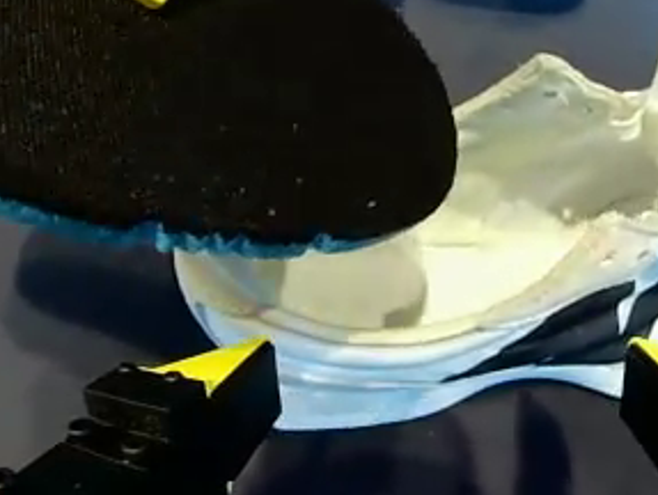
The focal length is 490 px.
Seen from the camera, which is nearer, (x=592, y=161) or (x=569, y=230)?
(x=592, y=161)

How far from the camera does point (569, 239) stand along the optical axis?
0.20m

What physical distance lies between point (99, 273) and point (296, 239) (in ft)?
0.71

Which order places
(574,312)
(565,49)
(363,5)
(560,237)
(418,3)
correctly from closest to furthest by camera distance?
(363,5), (574,312), (560,237), (565,49), (418,3)

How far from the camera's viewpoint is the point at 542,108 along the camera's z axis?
5.36 inches

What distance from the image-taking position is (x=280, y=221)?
6.4 cm

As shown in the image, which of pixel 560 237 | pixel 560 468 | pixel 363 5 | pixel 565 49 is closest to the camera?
pixel 363 5

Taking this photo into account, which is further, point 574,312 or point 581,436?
point 581,436

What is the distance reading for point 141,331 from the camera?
227 millimetres

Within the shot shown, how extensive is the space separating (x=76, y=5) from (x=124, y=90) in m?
0.02

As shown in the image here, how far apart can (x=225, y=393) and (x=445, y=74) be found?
26.4cm

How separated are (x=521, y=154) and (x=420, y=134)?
0.09 m

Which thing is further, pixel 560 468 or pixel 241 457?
pixel 560 468

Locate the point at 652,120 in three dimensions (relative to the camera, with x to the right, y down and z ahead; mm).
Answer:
(108, -41, 133)

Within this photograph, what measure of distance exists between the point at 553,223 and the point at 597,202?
0.02 meters

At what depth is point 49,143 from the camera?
0.05m

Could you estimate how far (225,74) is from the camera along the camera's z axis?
0.07 m

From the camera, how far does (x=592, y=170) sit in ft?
0.52

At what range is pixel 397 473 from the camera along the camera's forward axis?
0.19 meters

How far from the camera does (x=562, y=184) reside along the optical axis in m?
0.17

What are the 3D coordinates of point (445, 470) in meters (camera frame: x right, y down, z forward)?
(0.043, 0.095, 0.184)

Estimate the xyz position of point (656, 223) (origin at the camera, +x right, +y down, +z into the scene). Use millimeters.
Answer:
(92, -4, 115)

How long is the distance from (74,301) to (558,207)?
246mm
